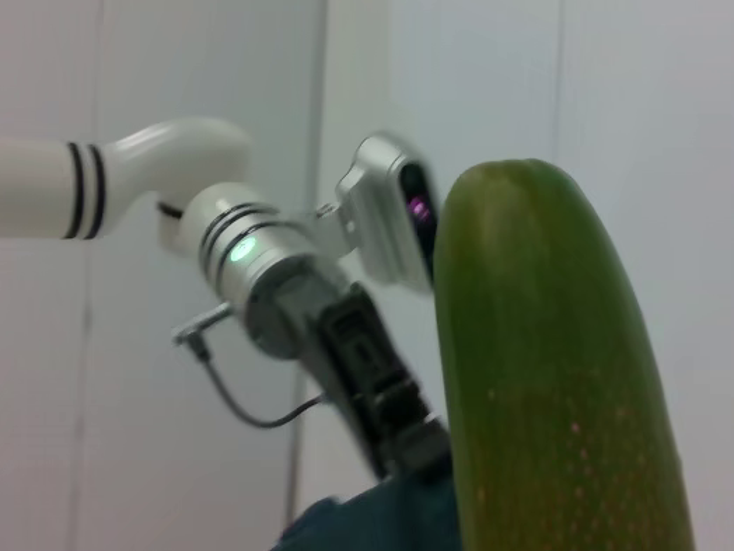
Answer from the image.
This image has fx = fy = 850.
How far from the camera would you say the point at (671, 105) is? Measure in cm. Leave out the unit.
64
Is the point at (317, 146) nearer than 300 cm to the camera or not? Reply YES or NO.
YES
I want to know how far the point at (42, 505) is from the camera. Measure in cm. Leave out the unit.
143
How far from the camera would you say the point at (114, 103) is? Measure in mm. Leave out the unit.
1354
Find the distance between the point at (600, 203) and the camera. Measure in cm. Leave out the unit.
72
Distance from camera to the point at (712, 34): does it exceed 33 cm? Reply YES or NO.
YES
